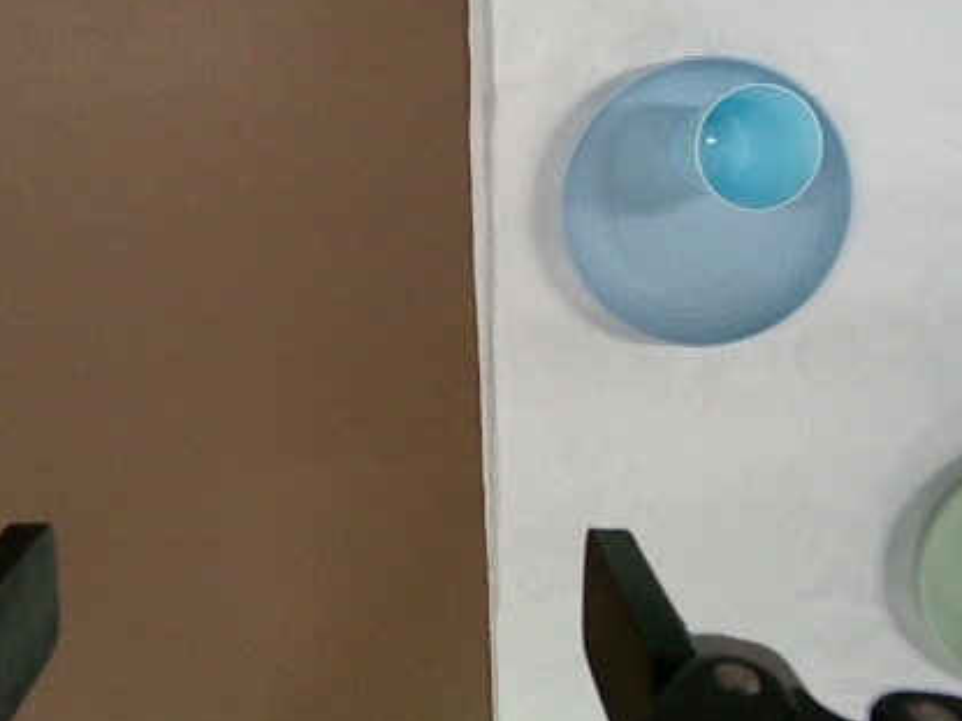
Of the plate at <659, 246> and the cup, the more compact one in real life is the cup.
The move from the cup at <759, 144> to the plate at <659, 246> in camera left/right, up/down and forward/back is 5.6 cm left, 6.8 cm down and 3.3 cm forward.
